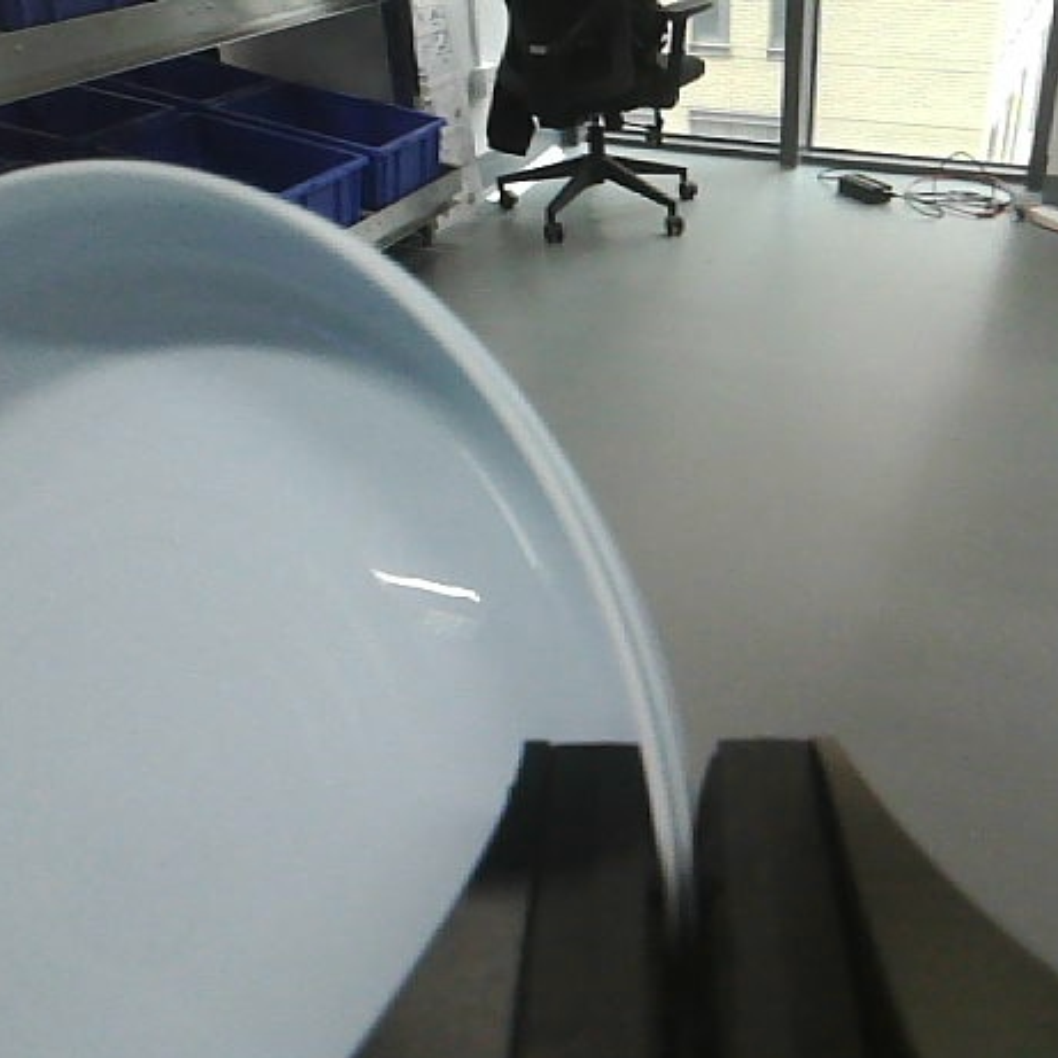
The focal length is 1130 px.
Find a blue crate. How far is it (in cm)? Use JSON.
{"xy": [320, 177], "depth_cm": 257.1}
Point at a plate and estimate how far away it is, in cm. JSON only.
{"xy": [278, 572], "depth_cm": 16.1}
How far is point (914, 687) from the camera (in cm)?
163.7
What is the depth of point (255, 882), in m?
0.154
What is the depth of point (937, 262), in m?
3.193
